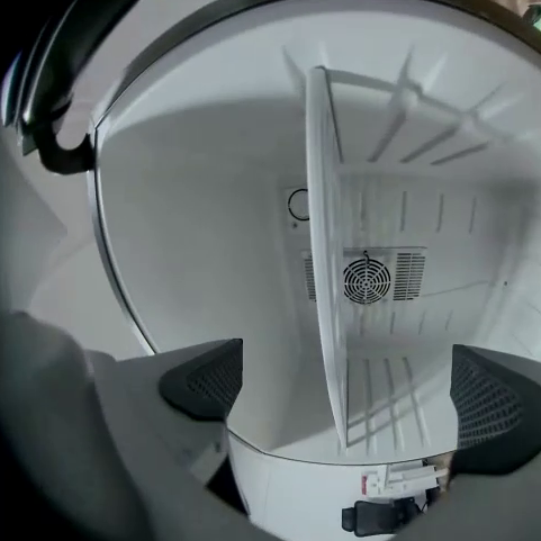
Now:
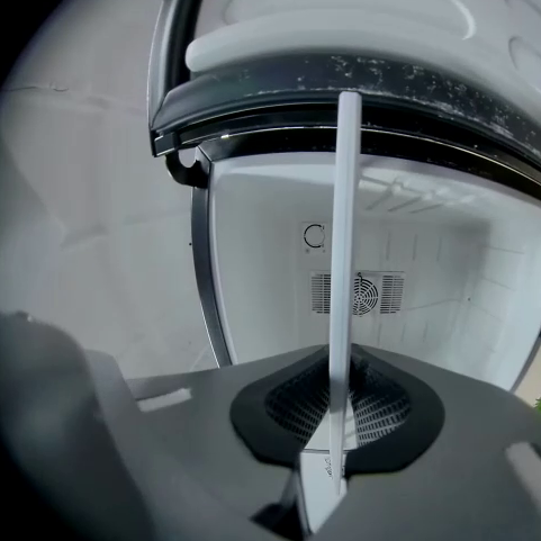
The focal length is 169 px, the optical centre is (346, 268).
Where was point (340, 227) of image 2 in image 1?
moved
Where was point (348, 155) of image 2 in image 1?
moved
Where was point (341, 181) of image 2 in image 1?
moved
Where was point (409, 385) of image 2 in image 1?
on the gripper
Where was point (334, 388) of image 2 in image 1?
on the gripper
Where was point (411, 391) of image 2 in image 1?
on the gripper
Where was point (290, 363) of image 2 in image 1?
on the gripper
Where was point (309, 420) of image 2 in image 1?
on the gripper
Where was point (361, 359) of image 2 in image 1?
on the gripper
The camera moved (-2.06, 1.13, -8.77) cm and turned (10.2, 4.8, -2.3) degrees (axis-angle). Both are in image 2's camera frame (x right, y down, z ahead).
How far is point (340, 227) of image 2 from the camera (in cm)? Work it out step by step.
Match in image 1: it moved, so can't triangulate
Depth by eye ≈ 7.3 cm
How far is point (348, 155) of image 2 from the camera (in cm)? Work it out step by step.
Match in image 1: it moved, so can't triangulate
Depth by eye ≈ 6.7 cm
